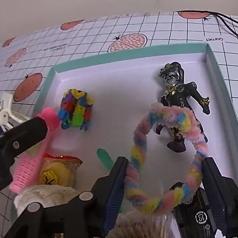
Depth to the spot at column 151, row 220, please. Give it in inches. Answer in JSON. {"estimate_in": 4.6}
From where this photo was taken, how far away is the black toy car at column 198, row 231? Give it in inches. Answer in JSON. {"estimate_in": 4.1}
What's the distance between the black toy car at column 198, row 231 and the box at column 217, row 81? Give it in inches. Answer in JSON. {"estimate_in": 6.3}
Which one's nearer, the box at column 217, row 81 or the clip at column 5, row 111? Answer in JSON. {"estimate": "clip"}
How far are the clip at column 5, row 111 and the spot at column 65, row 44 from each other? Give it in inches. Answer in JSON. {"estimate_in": 10.9}
